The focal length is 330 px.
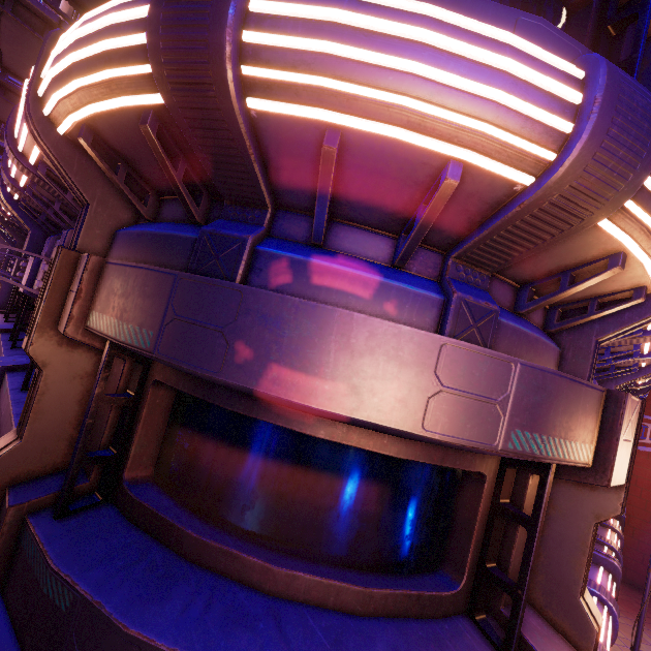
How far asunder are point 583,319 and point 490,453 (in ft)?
6.11

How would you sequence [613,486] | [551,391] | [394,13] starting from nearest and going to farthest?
[394,13]
[551,391]
[613,486]

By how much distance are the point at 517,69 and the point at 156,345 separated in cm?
277

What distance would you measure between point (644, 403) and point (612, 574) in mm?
5830

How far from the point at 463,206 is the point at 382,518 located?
255cm

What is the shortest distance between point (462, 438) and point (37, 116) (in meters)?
4.36

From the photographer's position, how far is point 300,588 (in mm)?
2524

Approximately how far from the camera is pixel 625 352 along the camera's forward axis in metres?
4.85

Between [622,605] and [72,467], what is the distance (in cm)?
2180

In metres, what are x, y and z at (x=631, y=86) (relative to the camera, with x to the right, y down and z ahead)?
(1.67, -1.31, 1.80)

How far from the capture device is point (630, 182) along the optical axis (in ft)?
6.24

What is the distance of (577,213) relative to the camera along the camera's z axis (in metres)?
2.05

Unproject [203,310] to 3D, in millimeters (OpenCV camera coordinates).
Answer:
(-855, -104, 2314)

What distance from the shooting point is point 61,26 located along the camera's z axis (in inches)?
280

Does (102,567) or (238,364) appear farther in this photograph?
(102,567)

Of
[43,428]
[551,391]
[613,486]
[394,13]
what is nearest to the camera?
[394,13]

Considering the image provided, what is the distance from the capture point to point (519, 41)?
175cm

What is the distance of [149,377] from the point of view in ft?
10.5

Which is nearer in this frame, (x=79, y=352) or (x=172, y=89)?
(x=172, y=89)

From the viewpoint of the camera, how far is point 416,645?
8.09 feet

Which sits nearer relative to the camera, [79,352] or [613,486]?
[613,486]

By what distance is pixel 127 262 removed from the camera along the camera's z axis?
278 centimetres

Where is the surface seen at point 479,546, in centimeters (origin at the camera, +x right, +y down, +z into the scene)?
(137, 195, 291)
